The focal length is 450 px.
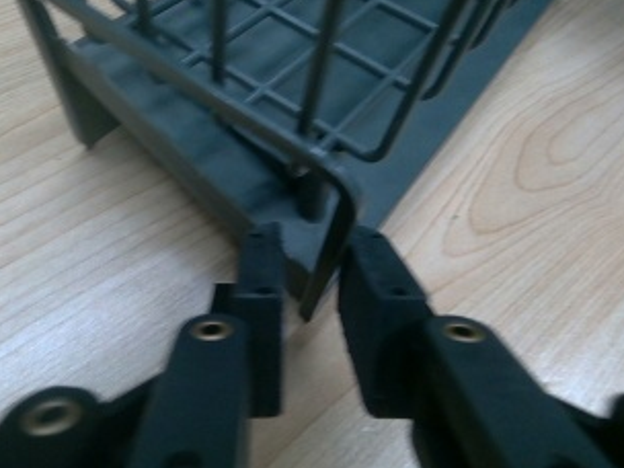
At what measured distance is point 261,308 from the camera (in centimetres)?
7.1

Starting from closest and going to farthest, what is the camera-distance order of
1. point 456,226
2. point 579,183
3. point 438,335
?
1. point 438,335
2. point 456,226
3. point 579,183

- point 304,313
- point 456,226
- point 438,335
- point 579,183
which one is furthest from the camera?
point 579,183

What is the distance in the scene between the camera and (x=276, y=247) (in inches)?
3.42

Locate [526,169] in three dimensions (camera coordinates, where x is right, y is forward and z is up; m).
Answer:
(0.078, 0.172, 0.024)

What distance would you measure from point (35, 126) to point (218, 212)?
3.28 inches

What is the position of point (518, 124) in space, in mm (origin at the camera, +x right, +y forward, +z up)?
(81, 184, 43)

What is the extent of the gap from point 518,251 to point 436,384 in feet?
0.329

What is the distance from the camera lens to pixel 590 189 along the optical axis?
172 mm

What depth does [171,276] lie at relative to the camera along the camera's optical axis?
123mm

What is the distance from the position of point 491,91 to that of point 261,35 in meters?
0.110

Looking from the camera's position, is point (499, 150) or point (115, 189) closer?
point (115, 189)

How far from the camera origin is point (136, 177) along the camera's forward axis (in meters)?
0.137

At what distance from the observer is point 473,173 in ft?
0.542

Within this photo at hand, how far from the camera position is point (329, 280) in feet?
0.309

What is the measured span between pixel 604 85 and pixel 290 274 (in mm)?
186

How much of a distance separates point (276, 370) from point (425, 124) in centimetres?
10.2

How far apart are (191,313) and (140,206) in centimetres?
3.9

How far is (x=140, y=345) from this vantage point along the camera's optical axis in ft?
0.367

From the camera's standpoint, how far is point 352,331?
3.39 inches

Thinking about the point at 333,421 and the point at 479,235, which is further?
the point at 479,235

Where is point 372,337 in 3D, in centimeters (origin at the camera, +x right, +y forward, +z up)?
(1.0, 7.7, -1.8)

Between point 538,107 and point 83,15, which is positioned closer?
point 83,15
